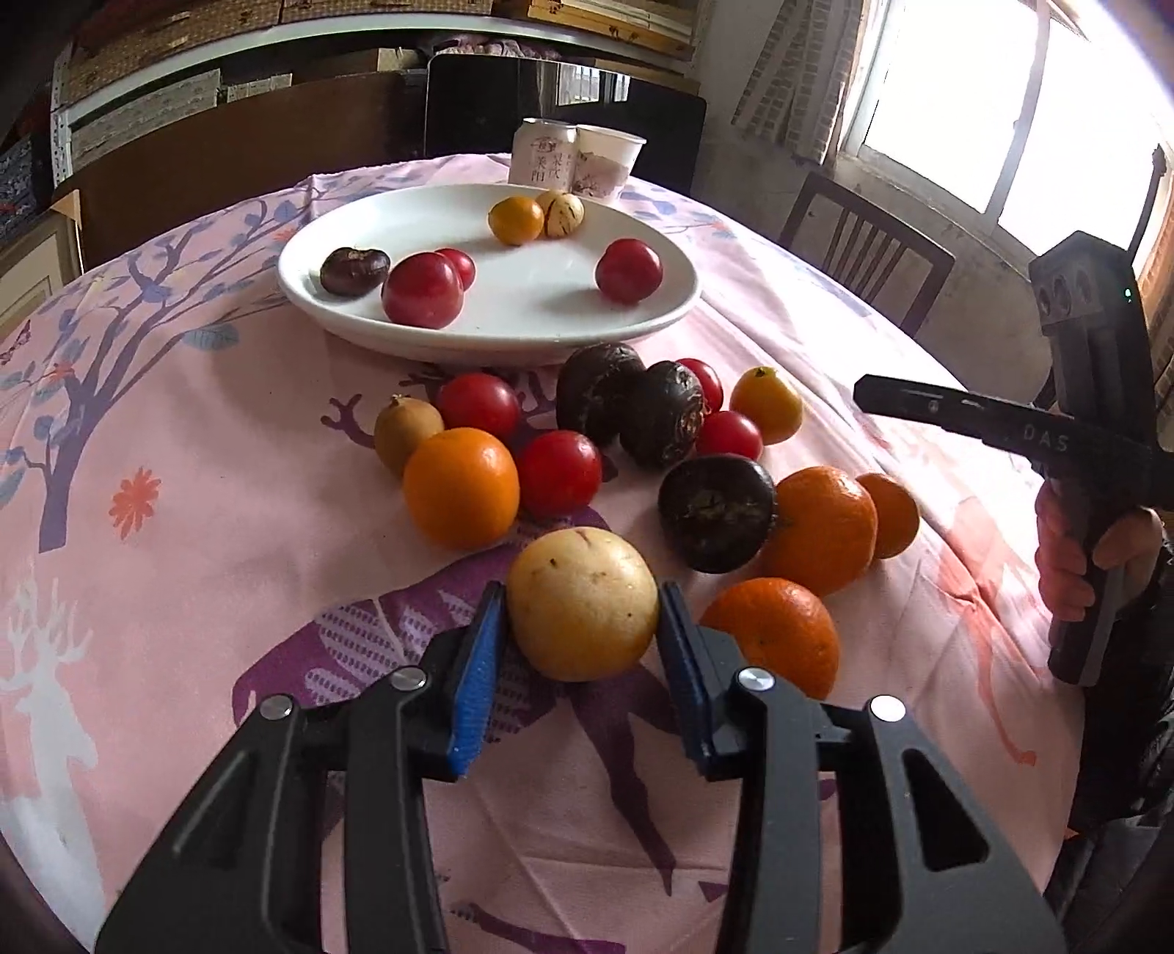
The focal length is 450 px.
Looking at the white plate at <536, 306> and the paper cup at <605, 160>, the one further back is the paper cup.
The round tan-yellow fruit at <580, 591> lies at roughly 4 inches from the camera.
